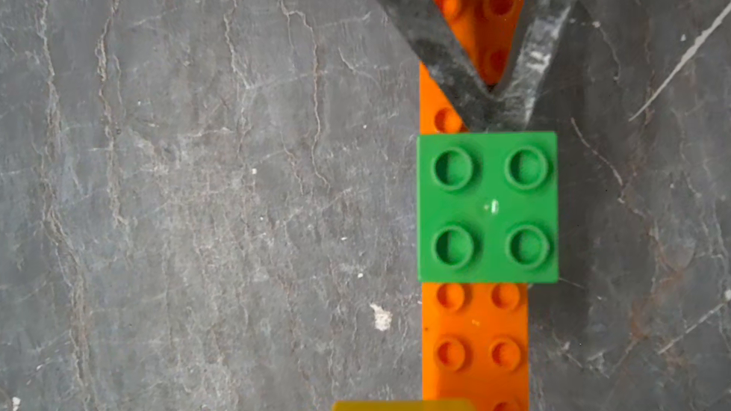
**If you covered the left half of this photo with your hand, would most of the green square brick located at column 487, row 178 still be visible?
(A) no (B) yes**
(B)

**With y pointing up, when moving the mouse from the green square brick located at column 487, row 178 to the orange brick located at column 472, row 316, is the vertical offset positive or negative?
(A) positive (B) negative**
(B)

